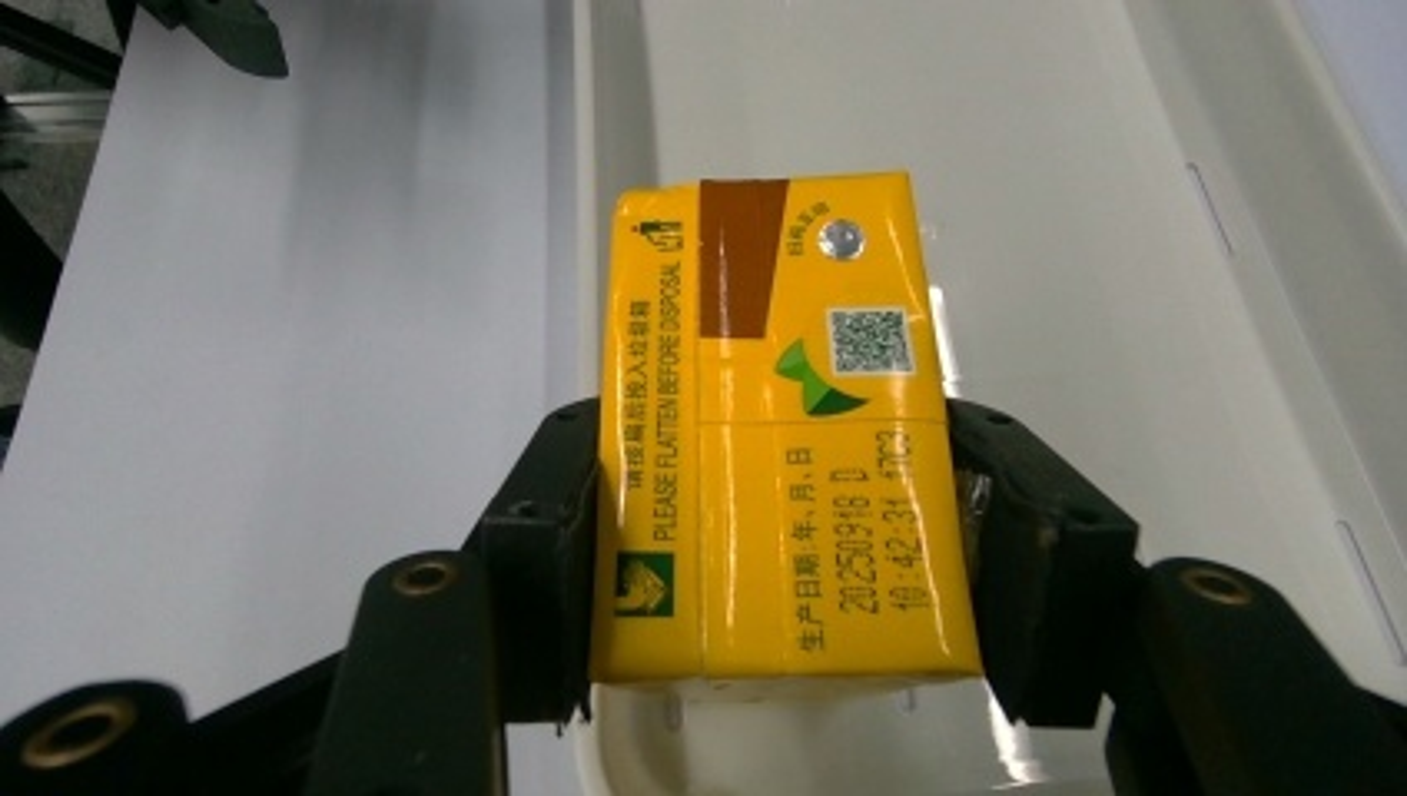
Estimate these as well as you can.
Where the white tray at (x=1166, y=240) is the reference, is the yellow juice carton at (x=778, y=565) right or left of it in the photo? left
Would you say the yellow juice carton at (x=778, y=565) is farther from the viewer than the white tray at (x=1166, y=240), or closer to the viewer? closer
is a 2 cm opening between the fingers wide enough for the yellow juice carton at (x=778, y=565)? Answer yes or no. no
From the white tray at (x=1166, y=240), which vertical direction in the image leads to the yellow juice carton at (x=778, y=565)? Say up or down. down
